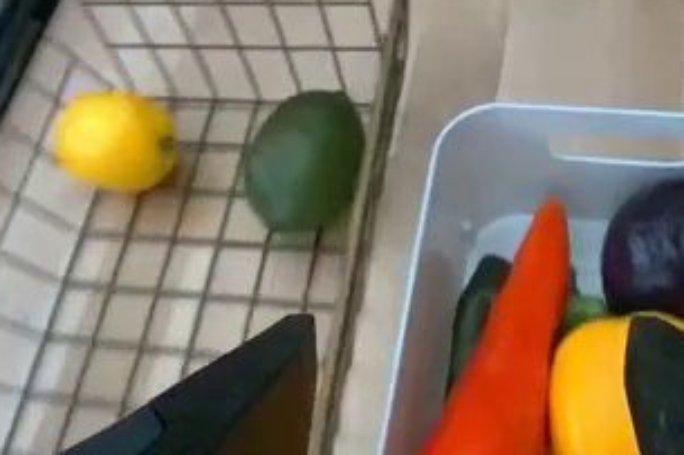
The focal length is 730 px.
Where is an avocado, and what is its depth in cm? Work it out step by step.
Pixel: (303, 158)
Endpoints: (303, 93), (303, 231)
Apparent size = 231 − 93 = 138 px
Physical size ≈ 6.3 cm
Distance from the camera = focal length × physical size / apparent size = 730 × 6.3 / 138 = 33.3 cm
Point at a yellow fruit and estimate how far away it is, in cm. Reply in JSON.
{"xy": [599, 426], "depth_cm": 23.0}
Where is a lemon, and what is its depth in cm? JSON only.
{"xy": [115, 142], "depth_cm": 34.6}
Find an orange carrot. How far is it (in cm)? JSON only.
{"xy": [507, 379], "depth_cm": 24.5}
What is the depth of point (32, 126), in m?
0.419
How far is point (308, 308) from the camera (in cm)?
34.2
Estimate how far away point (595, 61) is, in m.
0.380
